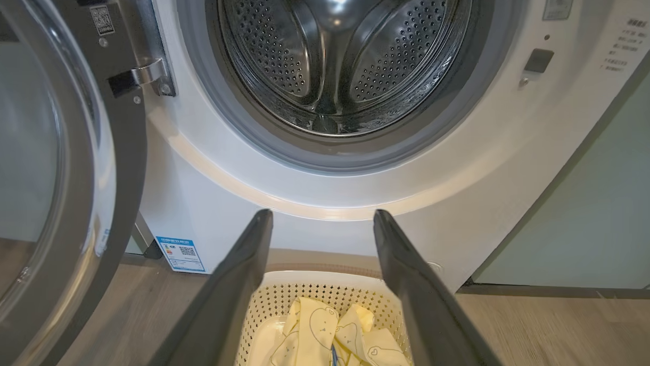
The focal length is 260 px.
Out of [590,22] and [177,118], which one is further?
[177,118]

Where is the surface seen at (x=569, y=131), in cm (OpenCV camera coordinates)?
(27.7, -5.8, 28.3)

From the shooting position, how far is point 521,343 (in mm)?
501

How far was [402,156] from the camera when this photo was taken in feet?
1.117

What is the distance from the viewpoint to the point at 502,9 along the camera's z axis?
22.3cm

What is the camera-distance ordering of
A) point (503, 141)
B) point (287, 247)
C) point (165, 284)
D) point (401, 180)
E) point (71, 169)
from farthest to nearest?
1. point (165, 284)
2. point (287, 247)
3. point (401, 180)
4. point (503, 141)
5. point (71, 169)

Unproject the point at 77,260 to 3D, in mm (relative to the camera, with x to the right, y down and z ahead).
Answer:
(-163, 51, 164)

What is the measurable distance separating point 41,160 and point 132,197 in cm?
9.5

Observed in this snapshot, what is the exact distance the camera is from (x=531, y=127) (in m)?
0.287

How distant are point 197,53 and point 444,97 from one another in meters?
0.270

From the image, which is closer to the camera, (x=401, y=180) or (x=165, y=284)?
(x=401, y=180)

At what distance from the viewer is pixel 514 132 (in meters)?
0.299

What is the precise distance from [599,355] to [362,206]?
0.604 meters

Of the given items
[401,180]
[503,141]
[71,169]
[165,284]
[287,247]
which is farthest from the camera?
[165,284]

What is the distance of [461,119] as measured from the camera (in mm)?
303

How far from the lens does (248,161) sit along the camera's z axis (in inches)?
13.99

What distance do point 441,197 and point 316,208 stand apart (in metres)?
0.180

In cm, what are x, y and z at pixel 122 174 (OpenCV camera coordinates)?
(-20.3, -0.8, 25.6)

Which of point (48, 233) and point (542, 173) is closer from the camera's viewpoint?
point (48, 233)

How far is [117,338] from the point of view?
0.467 m

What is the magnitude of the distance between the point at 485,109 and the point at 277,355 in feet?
1.497

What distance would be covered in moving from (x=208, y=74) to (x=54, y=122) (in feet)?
0.467

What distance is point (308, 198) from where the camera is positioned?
39.5 cm
